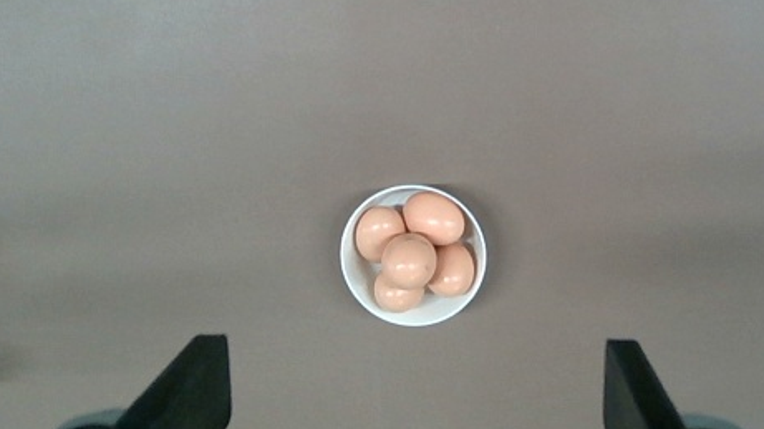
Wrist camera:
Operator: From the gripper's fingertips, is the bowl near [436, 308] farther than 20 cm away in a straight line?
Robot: yes
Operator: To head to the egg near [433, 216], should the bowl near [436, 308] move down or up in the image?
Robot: up
